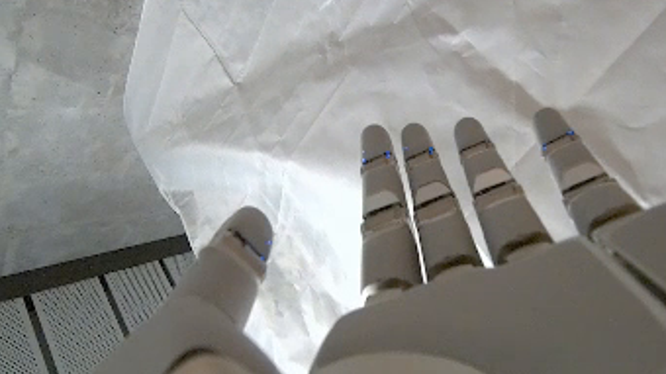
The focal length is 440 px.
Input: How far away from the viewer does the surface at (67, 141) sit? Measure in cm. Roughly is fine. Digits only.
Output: 123
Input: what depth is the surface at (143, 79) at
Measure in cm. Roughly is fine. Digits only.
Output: 108
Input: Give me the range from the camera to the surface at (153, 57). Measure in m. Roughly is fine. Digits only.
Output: 1.03
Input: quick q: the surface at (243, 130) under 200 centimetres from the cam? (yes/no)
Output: yes
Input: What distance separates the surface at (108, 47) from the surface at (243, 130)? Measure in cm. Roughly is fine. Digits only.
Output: 59
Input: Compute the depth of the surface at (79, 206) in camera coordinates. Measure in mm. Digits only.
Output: 1407
